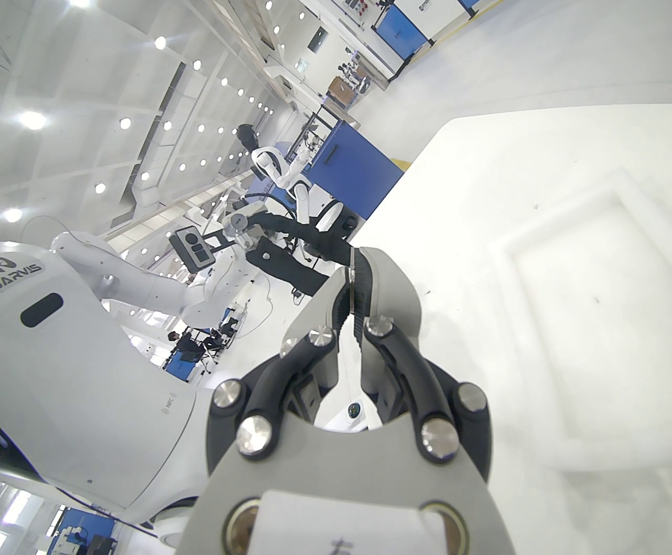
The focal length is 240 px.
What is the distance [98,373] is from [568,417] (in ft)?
1.885

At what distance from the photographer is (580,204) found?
0.306 metres

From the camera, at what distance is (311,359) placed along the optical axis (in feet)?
0.253

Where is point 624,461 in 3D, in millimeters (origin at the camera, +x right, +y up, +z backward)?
(208, -156, -179)

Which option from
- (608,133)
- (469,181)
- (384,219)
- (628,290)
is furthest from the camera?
(384,219)

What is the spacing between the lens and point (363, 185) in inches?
77.66

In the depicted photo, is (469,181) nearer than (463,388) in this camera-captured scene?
No

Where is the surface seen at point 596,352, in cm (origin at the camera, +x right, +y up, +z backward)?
(23.4, -9.1, -22.8)

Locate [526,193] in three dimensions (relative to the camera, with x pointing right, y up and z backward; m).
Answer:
(0.278, 0.107, -0.382)

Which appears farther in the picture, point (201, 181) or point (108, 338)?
point (201, 181)

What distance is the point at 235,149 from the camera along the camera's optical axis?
5.853 m

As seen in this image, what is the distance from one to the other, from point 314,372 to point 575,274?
0.337 m

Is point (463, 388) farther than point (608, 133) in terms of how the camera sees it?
No

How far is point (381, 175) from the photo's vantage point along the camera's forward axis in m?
1.975

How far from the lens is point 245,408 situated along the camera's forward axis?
0.210 ft

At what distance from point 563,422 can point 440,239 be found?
335 mm

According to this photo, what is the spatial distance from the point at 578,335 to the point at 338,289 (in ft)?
0.941

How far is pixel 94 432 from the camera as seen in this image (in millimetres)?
314

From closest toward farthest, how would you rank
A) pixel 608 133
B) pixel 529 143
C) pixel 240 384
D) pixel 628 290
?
1. pixel 240 384
2. pixel 628 290
3. pixel 608 133
4. pixel 529 143

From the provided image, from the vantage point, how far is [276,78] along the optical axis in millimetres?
5624

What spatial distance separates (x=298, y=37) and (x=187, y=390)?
7.527m

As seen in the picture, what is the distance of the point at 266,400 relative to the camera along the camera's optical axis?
6.4 cm

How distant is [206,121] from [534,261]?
277.46 inches
